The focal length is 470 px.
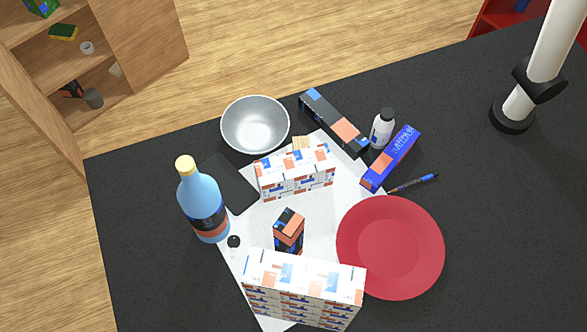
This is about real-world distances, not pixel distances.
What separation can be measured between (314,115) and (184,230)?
0.40 m

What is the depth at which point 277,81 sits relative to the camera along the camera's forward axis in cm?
205.7

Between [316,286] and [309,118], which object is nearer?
[316,286]

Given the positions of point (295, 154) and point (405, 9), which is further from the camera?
point (405, 9)

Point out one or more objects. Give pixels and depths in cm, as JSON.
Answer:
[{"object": "box", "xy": [390, 159], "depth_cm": 105.4}, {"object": "plate", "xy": [392, 246], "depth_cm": 99.8}, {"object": "bowl", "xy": [255, 124], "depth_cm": 113.3}]

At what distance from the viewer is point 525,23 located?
1.29 meters

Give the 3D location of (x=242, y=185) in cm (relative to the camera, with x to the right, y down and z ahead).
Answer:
(-11.4, 4.4, 105.5)

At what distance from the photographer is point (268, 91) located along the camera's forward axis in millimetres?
2034

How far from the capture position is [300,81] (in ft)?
6.75

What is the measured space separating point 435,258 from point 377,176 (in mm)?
210

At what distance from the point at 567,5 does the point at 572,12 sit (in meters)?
0.02

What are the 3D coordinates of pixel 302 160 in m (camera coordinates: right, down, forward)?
(0.018, -0.012, 0.992)

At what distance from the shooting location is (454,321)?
0.93 meters

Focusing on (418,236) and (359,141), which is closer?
(418,236)

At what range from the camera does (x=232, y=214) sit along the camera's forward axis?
3.370 ft

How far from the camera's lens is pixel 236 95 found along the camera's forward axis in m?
2.02

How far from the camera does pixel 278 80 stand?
6.759ft

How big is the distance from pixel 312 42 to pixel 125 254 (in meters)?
1.45
